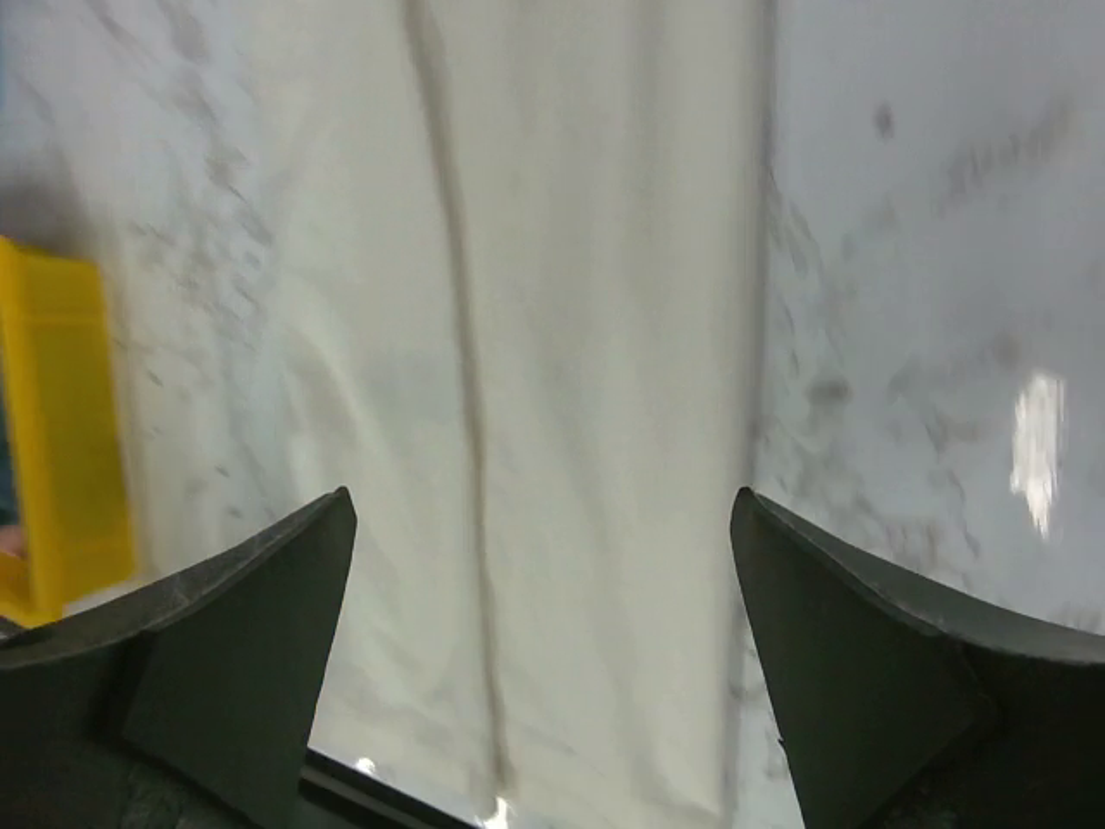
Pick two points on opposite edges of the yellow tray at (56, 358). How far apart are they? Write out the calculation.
True size ≈ 21.7 cm
Opposite edges: (67, 259), (67, 603)
Size in pixels = 603 − 259 = 344 px
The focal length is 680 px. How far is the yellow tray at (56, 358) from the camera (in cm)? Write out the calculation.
Distance = focal length × true size / size in pixels = 680 × 21.7 / 344 = 42.9 cm
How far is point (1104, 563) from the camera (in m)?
0.190
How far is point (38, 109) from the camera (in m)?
0.447
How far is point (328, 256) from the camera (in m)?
0.329
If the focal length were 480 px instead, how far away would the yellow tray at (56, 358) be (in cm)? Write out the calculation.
Distance = focal length × true size / size in pixels = 480 × 21.7 / 344 = 30.3 cm
